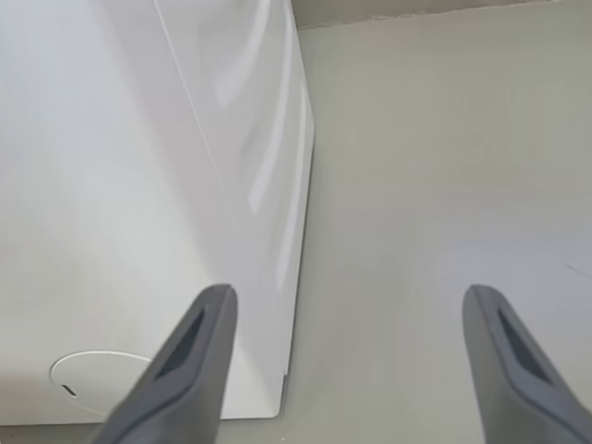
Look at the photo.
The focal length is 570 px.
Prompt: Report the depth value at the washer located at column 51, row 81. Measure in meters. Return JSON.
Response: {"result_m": 0.239}

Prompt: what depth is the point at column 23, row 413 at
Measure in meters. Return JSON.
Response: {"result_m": 0.468}

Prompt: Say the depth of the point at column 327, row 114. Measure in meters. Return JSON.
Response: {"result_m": 0.783}

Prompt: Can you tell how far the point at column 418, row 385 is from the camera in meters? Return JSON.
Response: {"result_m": 0.468}

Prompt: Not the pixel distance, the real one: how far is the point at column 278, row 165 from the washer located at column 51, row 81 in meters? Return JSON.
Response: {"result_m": 0.270}

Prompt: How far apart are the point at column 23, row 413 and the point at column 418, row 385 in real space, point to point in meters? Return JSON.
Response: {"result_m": 0.315}

